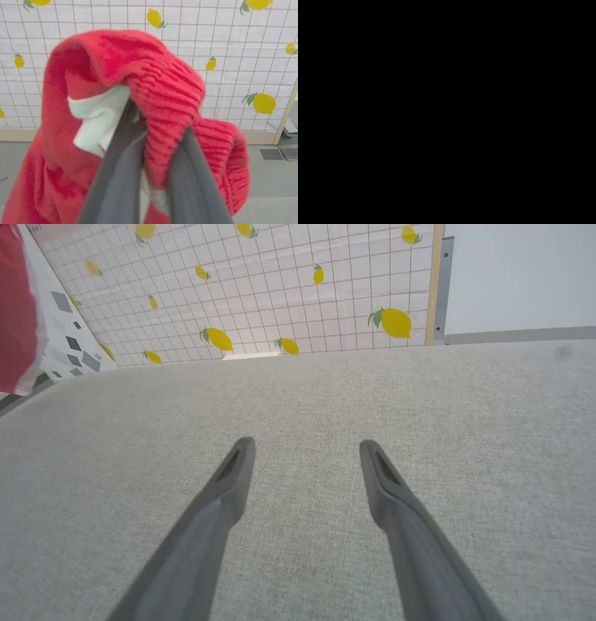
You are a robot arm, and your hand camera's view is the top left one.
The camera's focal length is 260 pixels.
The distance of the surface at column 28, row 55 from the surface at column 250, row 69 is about 68 centimeters.
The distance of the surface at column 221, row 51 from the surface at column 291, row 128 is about 45 centimeters.
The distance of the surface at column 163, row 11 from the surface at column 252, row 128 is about 55 centimeters.
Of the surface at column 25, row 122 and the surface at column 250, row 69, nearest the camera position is the surface at column 250, row 69.
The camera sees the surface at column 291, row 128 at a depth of 100 centimeters.
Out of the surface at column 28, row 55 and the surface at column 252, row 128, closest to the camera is the surface at column 28, row 55.
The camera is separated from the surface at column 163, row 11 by 70 centimeters.
